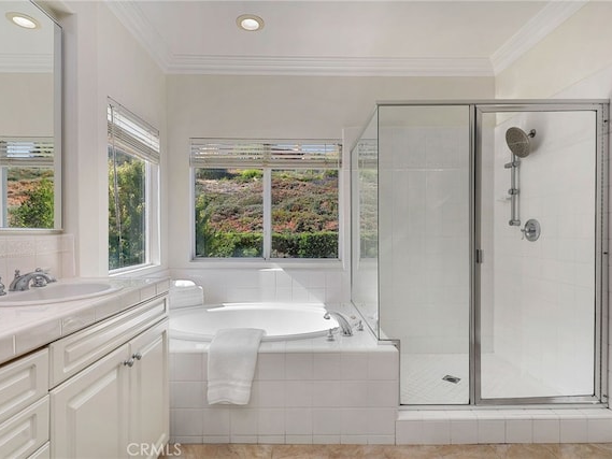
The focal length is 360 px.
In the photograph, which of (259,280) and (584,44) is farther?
(259,280)

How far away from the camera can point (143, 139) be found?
2.67m

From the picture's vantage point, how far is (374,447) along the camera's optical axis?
1858 mm

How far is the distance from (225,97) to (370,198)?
1.53 metres

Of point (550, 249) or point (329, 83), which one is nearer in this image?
point (550, 249)

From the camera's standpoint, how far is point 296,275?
3.12m

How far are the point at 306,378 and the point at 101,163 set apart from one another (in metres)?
1.62

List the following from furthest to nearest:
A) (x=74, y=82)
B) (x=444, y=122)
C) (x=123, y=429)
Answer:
(x=444, y=122) > (x=74, y=82) > (x=123, y=429)

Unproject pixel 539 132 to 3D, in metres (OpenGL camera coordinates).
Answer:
(1.52, 0.63, -2.36)

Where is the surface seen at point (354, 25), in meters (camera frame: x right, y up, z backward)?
(0.33, 1.41, -2.49)

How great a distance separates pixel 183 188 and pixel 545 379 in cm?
300

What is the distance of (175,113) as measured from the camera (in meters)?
3.07

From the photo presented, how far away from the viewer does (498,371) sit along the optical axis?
2.29 metres

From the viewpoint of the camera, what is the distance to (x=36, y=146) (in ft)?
5.22

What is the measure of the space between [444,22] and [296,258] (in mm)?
2108

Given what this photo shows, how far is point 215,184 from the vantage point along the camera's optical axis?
3.21 m

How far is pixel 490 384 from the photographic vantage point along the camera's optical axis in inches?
83.8

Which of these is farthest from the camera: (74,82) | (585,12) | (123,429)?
(585,12)

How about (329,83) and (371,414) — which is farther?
(329,83)

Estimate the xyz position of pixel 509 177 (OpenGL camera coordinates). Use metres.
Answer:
(1.43, 0.36, -2.54)

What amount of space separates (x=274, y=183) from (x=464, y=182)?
156 centimetres

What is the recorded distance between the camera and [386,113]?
2.36 meters

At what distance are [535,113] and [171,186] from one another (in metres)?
2.75
